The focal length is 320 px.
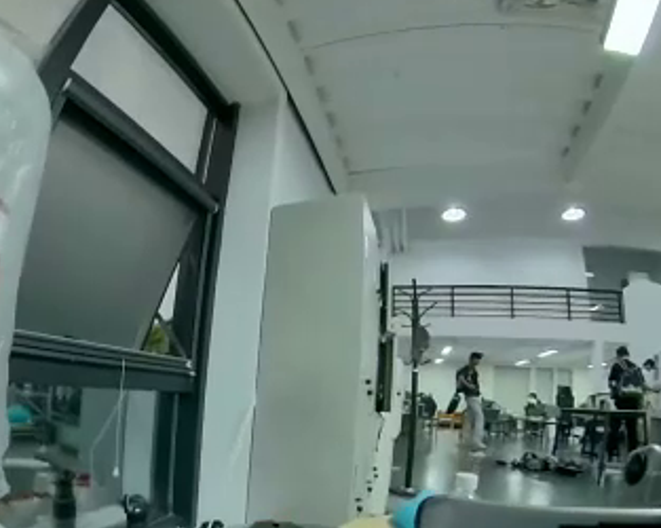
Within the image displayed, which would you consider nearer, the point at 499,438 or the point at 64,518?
the point at 64,518

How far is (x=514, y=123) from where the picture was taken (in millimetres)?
2262

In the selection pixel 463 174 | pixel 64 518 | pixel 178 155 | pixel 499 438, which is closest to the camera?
pixel 64 518

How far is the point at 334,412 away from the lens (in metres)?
1.07

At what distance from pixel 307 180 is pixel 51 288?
1.66 metres

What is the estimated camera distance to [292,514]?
0.94 meters

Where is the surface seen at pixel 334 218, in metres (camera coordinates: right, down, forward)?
(0.019, -0.191, 1.387)

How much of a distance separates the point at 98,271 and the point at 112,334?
257mm

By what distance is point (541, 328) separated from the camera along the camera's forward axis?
20.584 feet

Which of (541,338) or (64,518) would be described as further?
(541,338)

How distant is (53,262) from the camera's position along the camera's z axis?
812 mm

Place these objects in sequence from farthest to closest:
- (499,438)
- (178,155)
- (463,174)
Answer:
(499,438) → (463,174) → (178,155)

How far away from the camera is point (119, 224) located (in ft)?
3.54

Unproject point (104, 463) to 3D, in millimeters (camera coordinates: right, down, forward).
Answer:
(-935, 784, 923)

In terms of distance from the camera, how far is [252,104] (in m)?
1.85

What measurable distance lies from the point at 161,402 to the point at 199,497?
1.542 ft

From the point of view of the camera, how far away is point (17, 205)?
0.21 metres

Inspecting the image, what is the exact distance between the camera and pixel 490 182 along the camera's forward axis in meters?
2.63

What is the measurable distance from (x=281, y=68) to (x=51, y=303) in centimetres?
165.4

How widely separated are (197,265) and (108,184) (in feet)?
1.73

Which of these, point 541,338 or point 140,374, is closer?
point 140,374

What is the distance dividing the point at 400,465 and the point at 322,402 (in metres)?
2.15

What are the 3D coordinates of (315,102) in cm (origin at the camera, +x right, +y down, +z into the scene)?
(-7.2, -108.8, 216.8)
